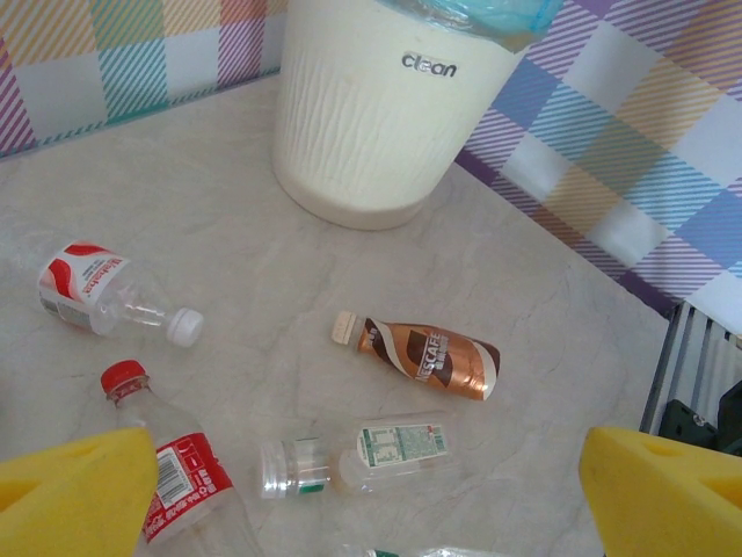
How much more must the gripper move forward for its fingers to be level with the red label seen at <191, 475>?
It's 14.5 cm.

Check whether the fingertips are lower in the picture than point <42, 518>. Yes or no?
No.

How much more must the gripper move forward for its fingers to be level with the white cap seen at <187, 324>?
It's 25.8 cm.

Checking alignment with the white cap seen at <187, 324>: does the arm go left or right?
It's left for the white cap seen at <187, 324>.

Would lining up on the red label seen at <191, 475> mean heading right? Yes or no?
No

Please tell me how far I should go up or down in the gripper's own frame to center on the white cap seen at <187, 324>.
You'd move 12.8 cm down.

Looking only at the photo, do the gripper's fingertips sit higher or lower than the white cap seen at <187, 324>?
The gripper's fingertips are lower in the photo.

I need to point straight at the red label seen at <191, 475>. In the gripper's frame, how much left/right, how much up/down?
Go 11.5 cm left and 17.5 cm down.

